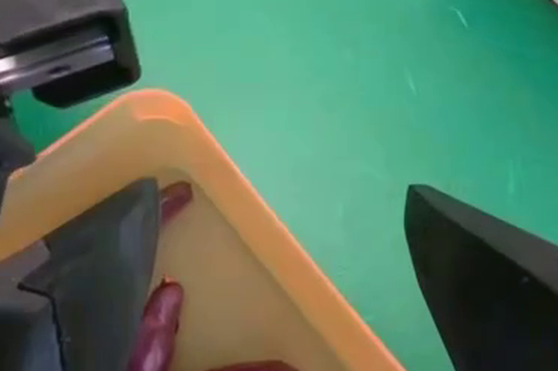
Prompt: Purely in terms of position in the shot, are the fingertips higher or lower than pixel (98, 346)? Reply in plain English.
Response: In the shot, the fingertips appear higher than pixel (98, 346).

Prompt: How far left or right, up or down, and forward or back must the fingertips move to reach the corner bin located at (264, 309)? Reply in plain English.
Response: Roughly 0.1 cm left, 9.6 cm down and 7.1 cm forward.

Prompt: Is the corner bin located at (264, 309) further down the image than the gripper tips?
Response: Yes.

